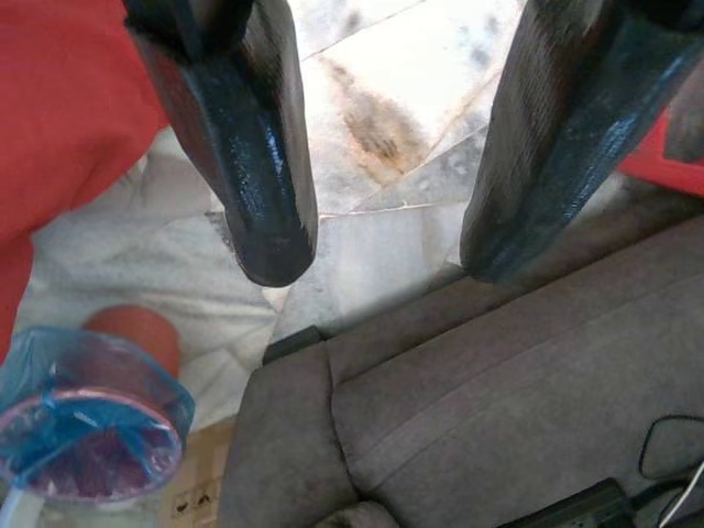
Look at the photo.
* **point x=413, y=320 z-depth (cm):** 82
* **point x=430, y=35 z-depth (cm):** 71
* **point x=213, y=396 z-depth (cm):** 103
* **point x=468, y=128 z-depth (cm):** 80
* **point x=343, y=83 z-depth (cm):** 72
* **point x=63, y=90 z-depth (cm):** 43
